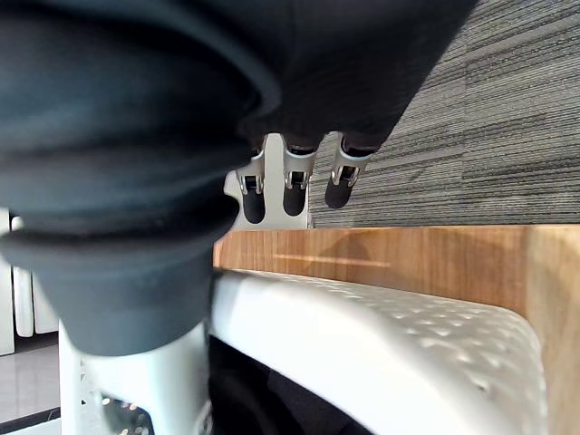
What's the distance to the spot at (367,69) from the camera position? Approximately 0.058 m
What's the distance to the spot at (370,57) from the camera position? Approximately 0.055 m
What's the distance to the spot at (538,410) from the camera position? Approximately 0.062 m
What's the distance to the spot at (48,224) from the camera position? Approximately 0.048 m
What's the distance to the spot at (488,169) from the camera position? Approximately 0.479 m
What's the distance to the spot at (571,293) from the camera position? Approximately 0.099 m
